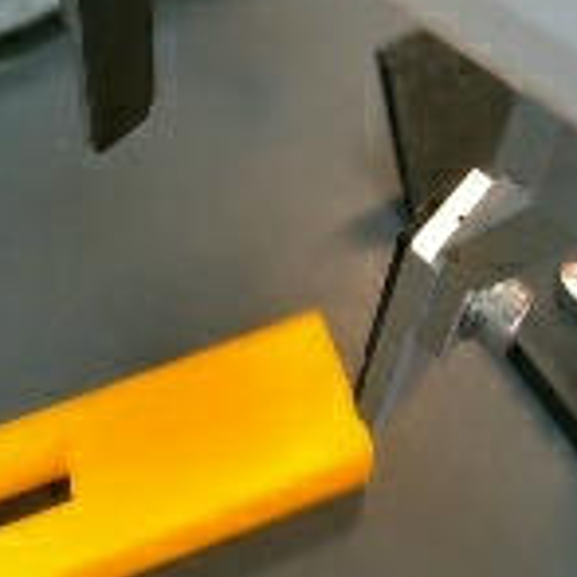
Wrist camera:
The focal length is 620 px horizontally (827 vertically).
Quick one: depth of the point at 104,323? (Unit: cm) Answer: 19.2 cm
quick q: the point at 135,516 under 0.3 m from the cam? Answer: Yes
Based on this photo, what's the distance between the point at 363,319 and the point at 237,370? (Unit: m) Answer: 0.049 m
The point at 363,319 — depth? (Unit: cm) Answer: 19.7 cm
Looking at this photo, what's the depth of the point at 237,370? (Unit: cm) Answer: 16.7 cm
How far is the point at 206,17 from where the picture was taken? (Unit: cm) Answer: 27.9 cm
